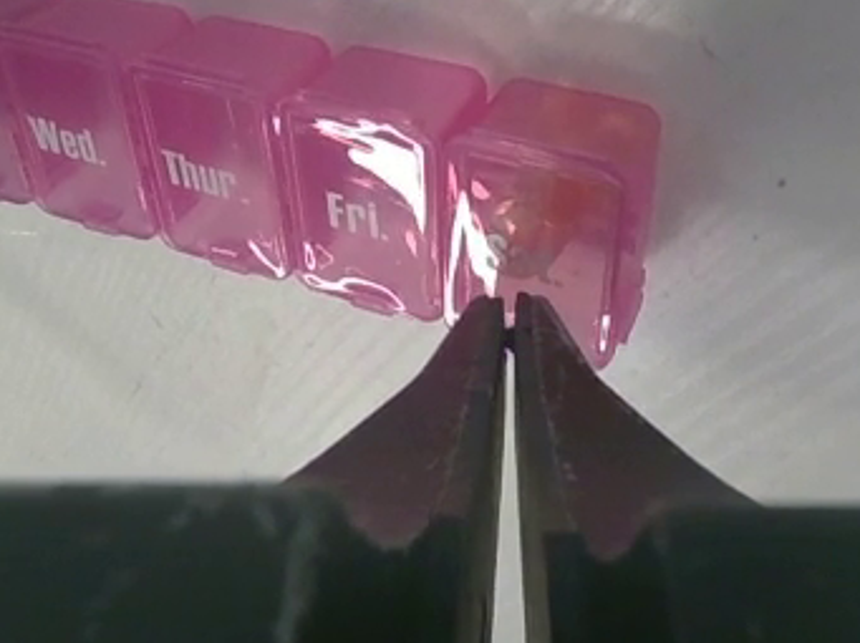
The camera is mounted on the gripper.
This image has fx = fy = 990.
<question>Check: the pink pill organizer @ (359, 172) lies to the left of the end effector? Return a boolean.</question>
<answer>true</answer>
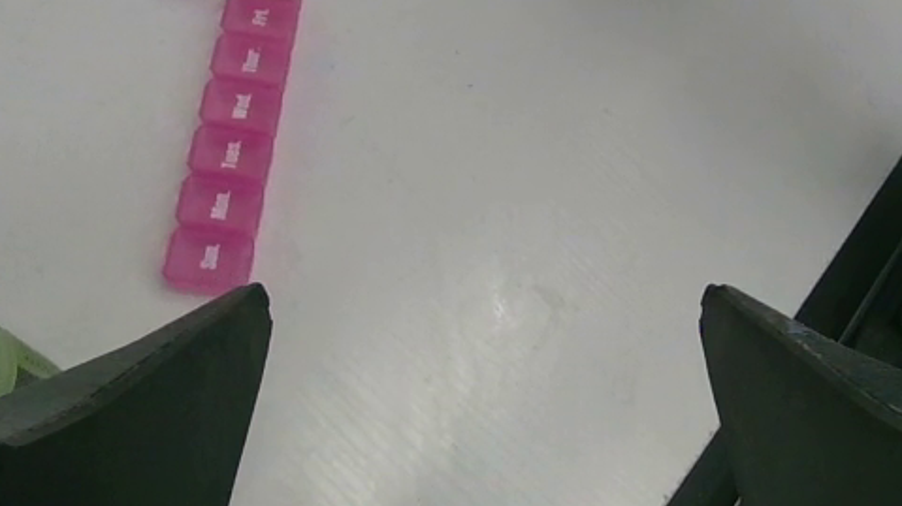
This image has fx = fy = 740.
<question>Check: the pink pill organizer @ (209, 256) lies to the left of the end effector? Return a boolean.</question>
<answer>true</answer>
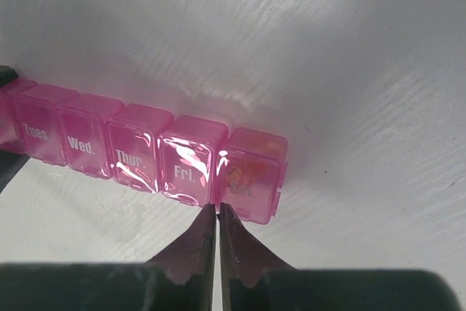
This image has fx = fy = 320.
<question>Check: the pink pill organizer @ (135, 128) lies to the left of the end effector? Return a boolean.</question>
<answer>true</answer>
